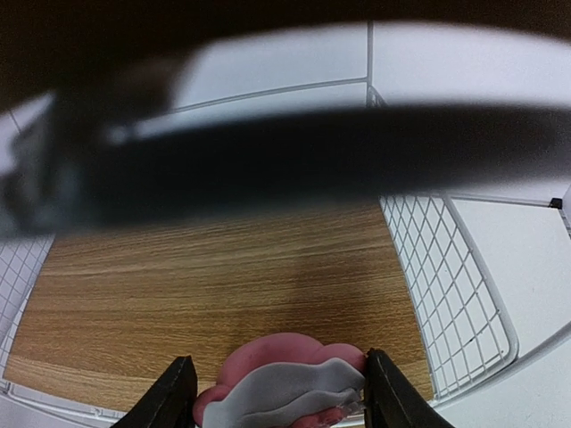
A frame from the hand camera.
1. So is the spot at pixel (66, 366) further from the camera than 70 millimetres, would you say?
yes
2. The spot at pixel (209, 313) — depth, in millimeters? A rough figure will do. Number only.
170
3. Which is nearer in depth, the spot at pixel (201, 344) or the spot at pixel (451, 376)?
spot at pixel (451, 376)
4. Camera distance of the spot at pixel (80, 236), in millimeters? A rough figure will do. Number only.
232
5. Report the depth value at the spot at pixel (85, 234). Use millimeters. A rough figure will do. Number only.
233
6. Give me the direct distance from the spot at pixel (389, 83) to the spot at pixel (85, 234). Use millimeters. A rough figure will do. Number only.
278
7. is the spot at pixel (389, 83) closer than 270 millimetres to the camera
yes
